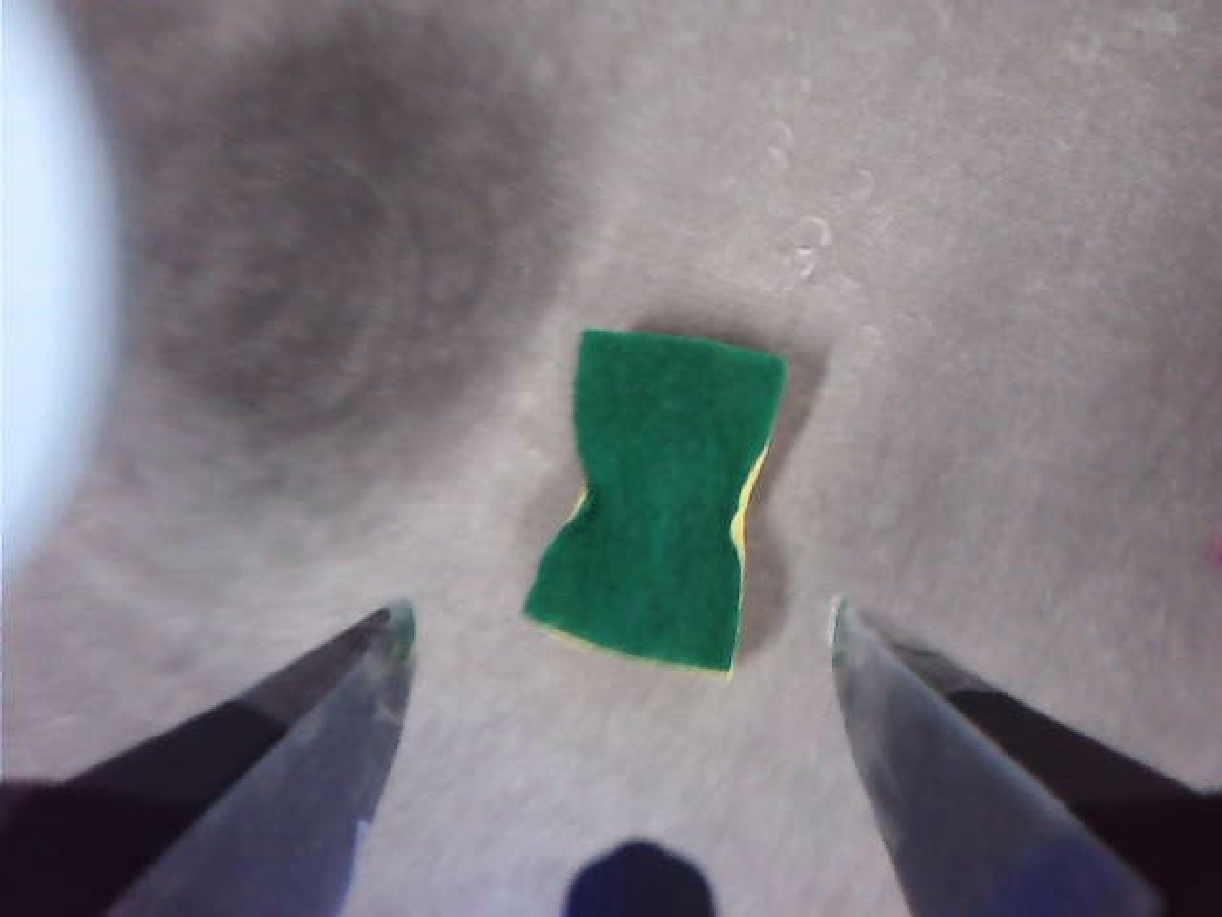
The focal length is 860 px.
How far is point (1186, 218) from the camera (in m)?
0.278
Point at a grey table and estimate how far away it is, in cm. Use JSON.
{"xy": [993, 287], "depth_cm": 28.7}
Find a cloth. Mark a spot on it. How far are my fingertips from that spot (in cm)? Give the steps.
Where the fingertips would meet: at (625, 622), depth ~ 13.4 cm
Cloth: at (659, 497), depth ~ 26.1 cm
Ahead = object depth - fingertip depth = 26.1 - 13.4 = 12.7 cm
Right of the fingertips ~ 1.0 cm
Down from the fingertips ~ -1.3 cm
Distance = sqrt(ahead**2 + right**2 + down**2) = sqrt(12.7**2 + 1.0**2 + (-1.3)**2) = 12.8 cm
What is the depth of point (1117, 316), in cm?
27.7
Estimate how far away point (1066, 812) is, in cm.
7.8
